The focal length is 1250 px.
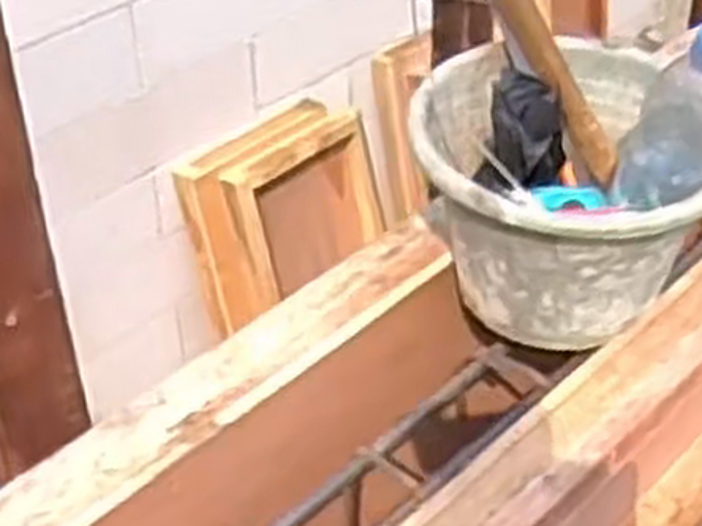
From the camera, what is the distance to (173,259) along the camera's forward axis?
9.342ft

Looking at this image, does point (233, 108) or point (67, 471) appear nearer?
point (67, 471)

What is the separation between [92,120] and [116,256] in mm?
314

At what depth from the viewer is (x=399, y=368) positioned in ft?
3.493

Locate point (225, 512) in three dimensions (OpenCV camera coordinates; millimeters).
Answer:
(-92, 185, 948)

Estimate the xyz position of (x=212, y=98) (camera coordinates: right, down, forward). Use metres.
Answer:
(-0.293, -0.354, 2.781)

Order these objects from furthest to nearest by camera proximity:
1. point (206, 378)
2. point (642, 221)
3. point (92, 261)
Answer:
point (92, 261) → point (206, 378) → point (642, 221)

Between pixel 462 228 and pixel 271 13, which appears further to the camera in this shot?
pixel 271 13

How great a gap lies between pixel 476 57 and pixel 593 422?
30.5cm

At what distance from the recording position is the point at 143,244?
9.126 feet

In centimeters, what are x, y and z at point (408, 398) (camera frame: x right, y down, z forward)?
(5.0, 11.7, 108.1)

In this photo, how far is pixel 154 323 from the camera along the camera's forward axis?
287.4cm

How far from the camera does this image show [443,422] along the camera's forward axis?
114.4 cm

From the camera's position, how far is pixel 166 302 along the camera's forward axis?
2.881 metres

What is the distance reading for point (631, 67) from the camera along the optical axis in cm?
99.6

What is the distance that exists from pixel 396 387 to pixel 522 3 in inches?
13.44

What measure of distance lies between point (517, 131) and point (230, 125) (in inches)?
79.96

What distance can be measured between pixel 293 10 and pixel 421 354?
1.892 m

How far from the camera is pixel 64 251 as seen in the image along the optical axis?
264.2cm

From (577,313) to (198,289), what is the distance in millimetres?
2037

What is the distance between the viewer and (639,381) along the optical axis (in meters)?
0.937

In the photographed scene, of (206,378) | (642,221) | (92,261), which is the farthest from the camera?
(92,261)

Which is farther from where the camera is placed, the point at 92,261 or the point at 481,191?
the point at 92,261
